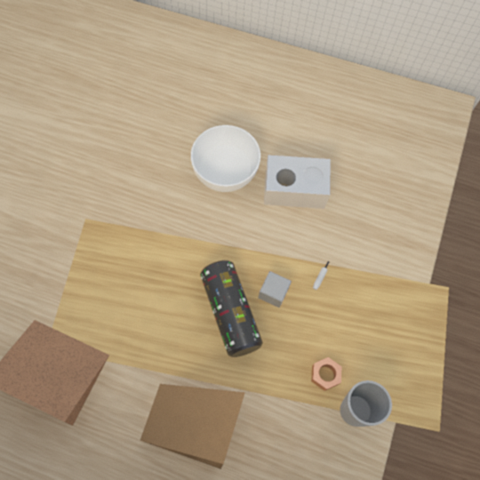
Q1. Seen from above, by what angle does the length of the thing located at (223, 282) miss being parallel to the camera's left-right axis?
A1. 70°

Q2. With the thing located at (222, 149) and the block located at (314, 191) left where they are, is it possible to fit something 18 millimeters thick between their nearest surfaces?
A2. no

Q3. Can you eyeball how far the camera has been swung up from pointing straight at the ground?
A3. 22°

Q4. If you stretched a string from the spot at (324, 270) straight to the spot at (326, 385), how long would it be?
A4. 174 millimeters

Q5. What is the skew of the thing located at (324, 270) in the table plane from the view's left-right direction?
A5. 62°

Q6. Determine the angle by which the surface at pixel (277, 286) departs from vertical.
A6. 90°

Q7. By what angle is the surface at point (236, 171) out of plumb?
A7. 90°

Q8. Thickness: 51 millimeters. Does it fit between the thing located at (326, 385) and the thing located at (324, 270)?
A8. yes

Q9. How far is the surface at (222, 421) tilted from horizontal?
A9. 55°

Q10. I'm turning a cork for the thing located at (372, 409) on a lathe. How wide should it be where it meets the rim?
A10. 50 millimeters

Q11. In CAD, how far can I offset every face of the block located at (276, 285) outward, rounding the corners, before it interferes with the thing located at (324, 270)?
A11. 35 millimeters

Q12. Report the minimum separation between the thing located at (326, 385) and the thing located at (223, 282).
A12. 77 millimeters

